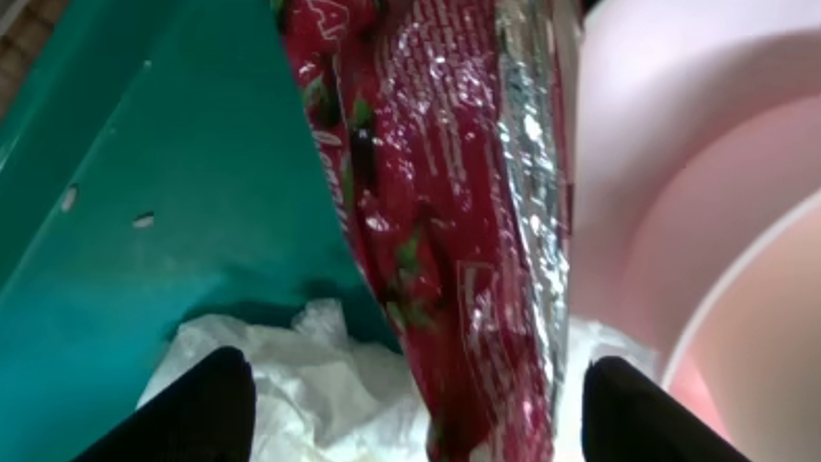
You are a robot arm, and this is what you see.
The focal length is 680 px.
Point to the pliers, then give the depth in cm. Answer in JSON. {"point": null, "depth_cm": null}
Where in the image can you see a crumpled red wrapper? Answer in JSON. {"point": [441, 165]}
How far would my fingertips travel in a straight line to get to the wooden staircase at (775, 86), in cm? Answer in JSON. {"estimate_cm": null}
